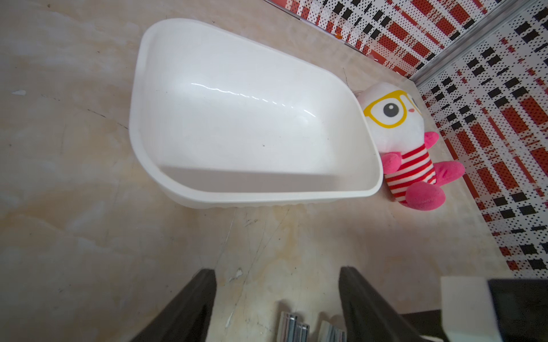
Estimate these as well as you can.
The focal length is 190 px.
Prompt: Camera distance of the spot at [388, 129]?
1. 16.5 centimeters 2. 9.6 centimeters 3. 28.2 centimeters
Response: 3

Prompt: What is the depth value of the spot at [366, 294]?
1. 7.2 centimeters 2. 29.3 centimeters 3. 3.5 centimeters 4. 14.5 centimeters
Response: 1

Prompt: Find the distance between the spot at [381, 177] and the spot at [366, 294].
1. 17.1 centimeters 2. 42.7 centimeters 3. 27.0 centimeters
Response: 1

